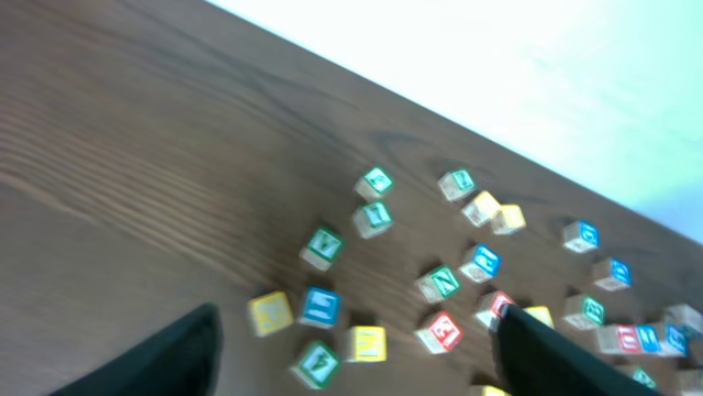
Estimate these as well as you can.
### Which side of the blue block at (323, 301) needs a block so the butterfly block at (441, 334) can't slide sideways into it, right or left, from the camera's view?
Right.

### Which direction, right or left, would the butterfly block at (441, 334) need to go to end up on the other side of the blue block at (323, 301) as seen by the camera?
Left.

